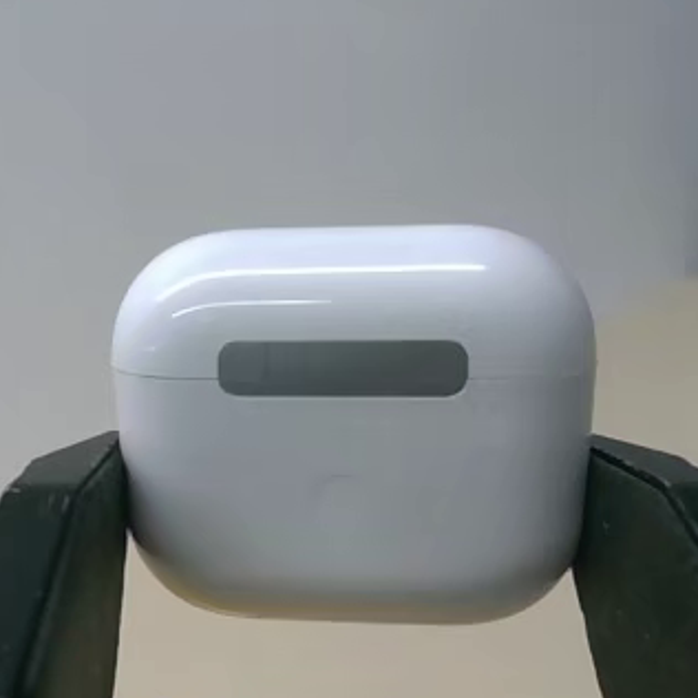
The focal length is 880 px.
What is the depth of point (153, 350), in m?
0.09
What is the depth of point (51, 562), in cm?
7.0
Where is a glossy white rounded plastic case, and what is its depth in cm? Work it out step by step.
Position in the image: (356, 403)
Edge pixels: (120, 424), (588, 424)
Size in the image = 588 − 120 = 468 px
Physical size ≈ 4.7 cm
Distance from the camera = focal length × physical size / size in the image = 880 × 4.7 / 468 = 8.8 cm
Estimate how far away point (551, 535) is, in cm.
8.7
